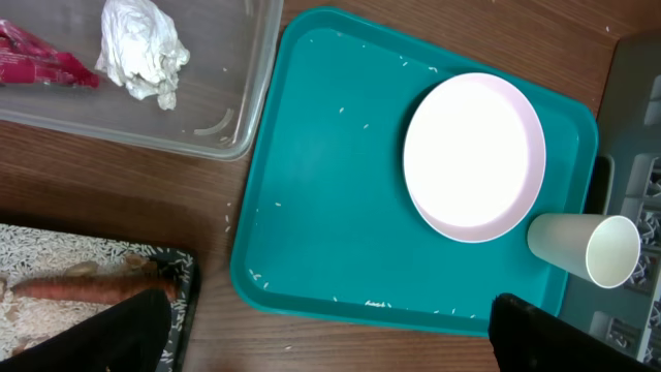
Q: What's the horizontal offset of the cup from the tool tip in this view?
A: 260 mm to the right.
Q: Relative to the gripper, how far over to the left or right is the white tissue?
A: 145 mm to the left.
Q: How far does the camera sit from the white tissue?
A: 257 mm.
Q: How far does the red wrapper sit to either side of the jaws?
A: 223 mm to the left.
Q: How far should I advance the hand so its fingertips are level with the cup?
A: 206 mm.
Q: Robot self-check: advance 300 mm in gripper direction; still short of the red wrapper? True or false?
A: False.
